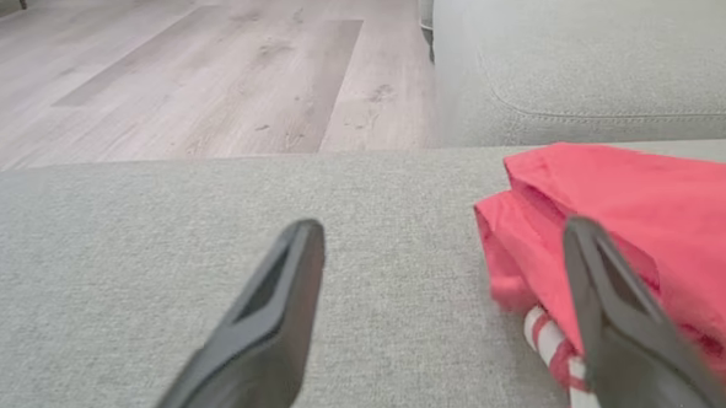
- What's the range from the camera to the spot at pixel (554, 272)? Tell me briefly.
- About 19.1 cm from the camera.
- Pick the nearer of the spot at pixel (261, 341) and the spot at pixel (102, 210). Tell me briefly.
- The spot at pixel (261, 341) is nearer.
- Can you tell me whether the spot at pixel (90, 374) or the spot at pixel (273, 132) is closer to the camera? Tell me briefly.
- Looks like the spot at pixel (90, 374).
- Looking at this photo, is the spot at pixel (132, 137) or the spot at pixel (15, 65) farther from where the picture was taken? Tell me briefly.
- It would be the spot at pixel (15, 65).
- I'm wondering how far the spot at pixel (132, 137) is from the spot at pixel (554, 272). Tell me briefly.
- Around 134.7 cm, point to point.
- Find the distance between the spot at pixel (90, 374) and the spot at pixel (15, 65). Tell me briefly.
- Approximately 202.2 cm.
